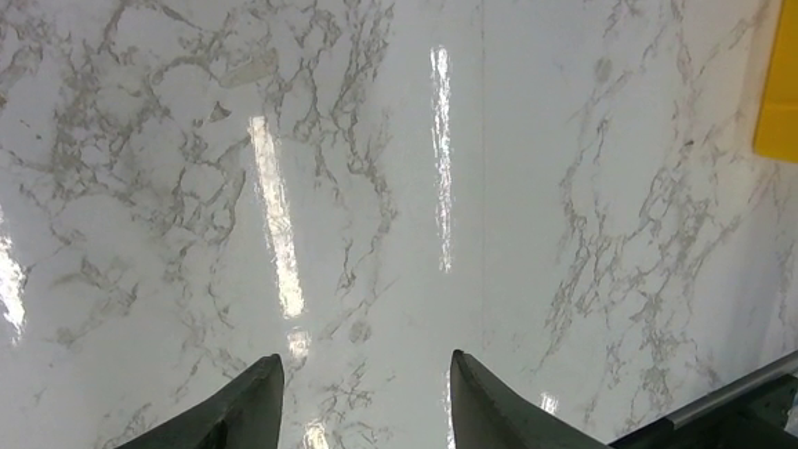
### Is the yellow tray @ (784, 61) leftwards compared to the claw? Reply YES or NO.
NO

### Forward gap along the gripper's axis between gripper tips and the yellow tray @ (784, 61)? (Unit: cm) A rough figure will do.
25 cm

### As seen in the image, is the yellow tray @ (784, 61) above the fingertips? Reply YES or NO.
YES

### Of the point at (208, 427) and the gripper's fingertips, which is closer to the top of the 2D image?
the gripper's fingertips

